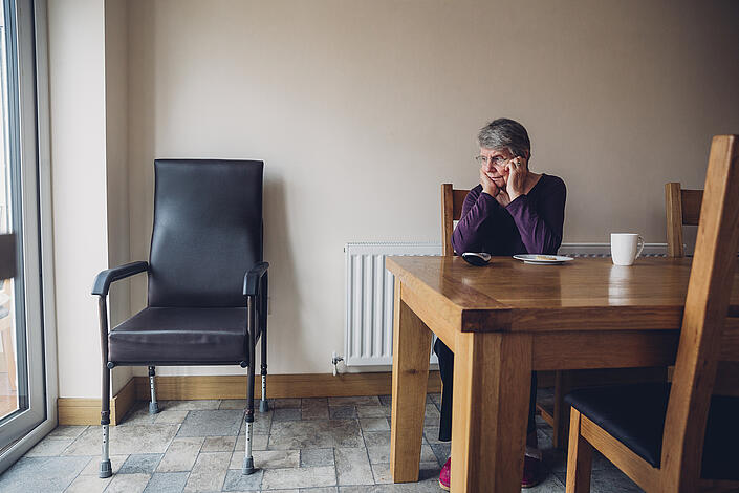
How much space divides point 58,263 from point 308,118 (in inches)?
49.0

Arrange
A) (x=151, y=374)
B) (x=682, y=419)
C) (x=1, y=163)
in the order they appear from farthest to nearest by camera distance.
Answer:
(x=151, y=374) > (x=1, y=163) > (x=682, y=419)

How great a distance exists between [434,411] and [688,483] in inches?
56.8

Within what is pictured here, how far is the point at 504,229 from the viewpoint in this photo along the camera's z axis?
1957mm

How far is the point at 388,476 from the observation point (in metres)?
1.71

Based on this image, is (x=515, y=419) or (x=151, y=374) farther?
(x=151, y=374)

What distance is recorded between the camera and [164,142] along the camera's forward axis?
2289mm

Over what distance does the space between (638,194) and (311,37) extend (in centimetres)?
185

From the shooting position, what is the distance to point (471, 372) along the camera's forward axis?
884 millimetres

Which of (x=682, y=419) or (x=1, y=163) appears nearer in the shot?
(x=682, y=419)

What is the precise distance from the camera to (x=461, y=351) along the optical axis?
36.4 inches

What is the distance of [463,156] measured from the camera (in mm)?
2459

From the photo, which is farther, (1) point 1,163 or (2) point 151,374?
(2) point 151,374

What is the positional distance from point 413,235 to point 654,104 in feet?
4.77

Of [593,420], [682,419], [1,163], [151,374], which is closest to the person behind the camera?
[682,419]

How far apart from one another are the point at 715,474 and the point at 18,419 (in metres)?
2.15

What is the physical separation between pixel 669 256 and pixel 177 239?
2016 millimetres

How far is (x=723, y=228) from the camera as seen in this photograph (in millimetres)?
828

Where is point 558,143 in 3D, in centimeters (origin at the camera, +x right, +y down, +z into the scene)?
(96, -52, 251)

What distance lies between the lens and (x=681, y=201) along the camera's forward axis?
6.61 feet

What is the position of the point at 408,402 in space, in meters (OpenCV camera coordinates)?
(0.13, 0.51, 1.61)

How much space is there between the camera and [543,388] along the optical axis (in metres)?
2.60

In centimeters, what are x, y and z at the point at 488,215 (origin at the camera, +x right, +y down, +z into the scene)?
(44, -11, 184)
